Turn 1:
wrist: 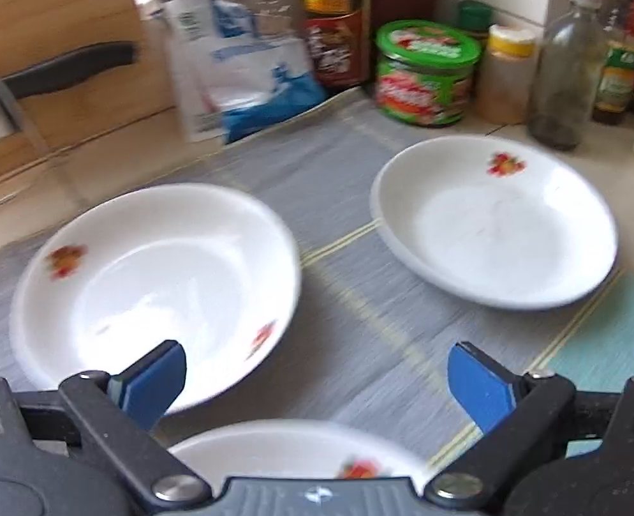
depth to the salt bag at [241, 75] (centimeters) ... 41.4
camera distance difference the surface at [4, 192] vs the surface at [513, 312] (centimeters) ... 9.3
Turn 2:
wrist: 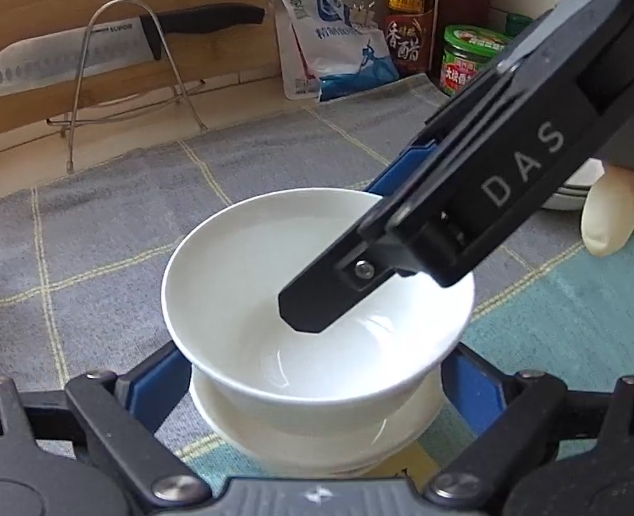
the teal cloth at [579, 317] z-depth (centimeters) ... 27.3
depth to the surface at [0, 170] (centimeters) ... 40.9
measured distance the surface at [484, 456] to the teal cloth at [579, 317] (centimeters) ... 25.0
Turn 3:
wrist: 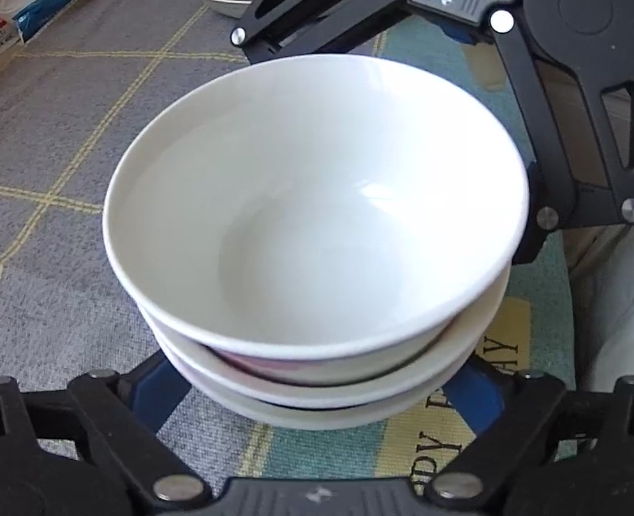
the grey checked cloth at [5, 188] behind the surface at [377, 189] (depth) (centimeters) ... 8.8
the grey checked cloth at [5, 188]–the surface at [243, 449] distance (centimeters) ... 21.0
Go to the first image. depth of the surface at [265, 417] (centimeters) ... 24.8
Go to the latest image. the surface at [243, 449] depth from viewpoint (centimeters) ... 15.5
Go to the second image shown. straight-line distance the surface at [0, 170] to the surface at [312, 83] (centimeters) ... 37.0
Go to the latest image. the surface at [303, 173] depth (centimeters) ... 15.3
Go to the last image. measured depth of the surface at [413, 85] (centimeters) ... 12.8
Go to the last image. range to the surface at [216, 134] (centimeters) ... 14.0
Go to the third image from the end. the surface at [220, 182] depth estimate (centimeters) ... 38.9
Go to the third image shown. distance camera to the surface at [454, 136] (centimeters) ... 12.4
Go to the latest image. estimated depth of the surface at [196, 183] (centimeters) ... 13.6
